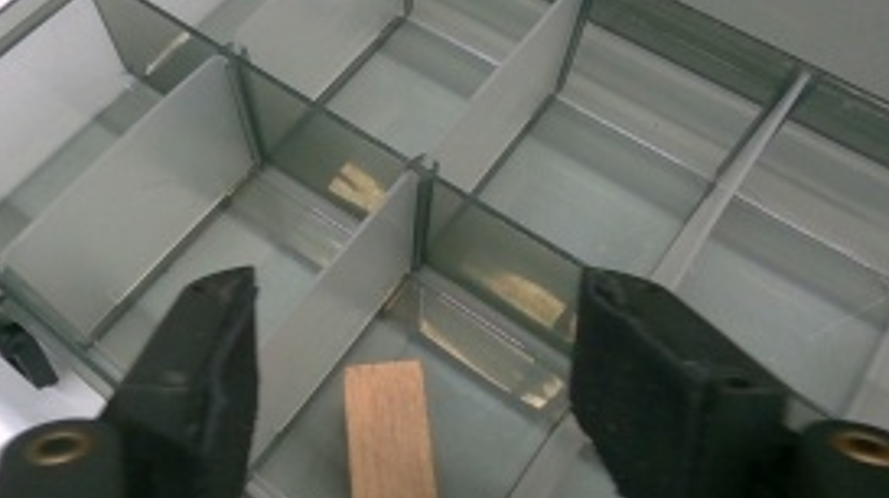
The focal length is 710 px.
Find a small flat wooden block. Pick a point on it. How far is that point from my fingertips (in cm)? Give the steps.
Where the fingertips would meet: at (413, 320), depth ≈ 11.2 cm
Small flat wooden block: at (395, 463), depth ≈ 12.5 cm
Forward = object depth - fingertip depth = 12.5 - 11.2 = 1.3 cm
Right of the fingertips ≈ -0.2 cm
Down from the fingertips ≈ 2.6 cm
Total distance = √(forward² + right² + down²) = √(1.3² + (-0.2)² + 2.6²) = 2.9 cm
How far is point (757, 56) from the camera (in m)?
0.142
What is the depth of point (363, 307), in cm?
14.8
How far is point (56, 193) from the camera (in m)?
0.180
